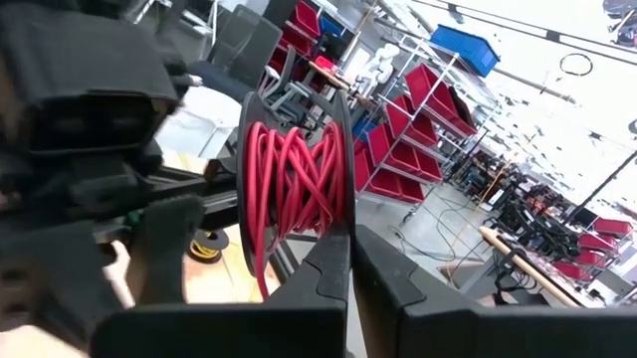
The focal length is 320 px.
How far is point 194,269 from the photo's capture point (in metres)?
0.506

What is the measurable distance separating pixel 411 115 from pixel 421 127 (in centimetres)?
29.1

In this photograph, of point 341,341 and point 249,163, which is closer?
point 341,341

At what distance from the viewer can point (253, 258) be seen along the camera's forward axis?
0.107m

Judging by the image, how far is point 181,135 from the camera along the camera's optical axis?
1664 millimetres

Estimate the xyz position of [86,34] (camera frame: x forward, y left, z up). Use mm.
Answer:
(113, 83, 52)

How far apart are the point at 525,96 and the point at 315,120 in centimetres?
286.6

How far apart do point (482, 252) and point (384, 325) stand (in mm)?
4718

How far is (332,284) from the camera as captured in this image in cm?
6.5

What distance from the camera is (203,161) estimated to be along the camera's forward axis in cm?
80.8

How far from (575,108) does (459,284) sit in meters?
2.754

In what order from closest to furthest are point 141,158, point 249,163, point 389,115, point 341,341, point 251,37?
1. point 341,341
2. point 249,163
3. point 141,158
4. point 251,37
5. point 389,115

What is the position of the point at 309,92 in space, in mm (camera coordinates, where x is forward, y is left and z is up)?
(3584, 124, 975)

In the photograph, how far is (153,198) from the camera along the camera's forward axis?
6.13 inches

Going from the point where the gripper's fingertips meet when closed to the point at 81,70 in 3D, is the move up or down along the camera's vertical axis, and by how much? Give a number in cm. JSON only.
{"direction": "up", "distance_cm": 5.6}

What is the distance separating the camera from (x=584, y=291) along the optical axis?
2.067 meters

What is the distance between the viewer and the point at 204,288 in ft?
1.596

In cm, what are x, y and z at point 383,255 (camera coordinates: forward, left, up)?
(8.0, -1.6, -1.8)

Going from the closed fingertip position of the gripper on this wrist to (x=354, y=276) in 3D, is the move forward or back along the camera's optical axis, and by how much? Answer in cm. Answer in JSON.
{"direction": "back", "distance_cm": 1.7}

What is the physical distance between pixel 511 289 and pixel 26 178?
263.1 centimetres

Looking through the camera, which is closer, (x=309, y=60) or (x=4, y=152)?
(x=4, y=152)

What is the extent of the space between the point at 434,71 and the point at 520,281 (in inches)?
73.73

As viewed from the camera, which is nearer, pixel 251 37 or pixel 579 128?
pixel 251 37

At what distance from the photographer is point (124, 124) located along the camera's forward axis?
13.0 cm

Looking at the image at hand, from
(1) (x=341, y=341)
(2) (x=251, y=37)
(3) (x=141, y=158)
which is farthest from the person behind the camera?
(2) (x=251, y=37)

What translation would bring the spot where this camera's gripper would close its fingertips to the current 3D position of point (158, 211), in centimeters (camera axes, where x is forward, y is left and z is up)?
(3.1, 8.1, 0.5)

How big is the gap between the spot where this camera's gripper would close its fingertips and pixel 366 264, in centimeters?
2.9
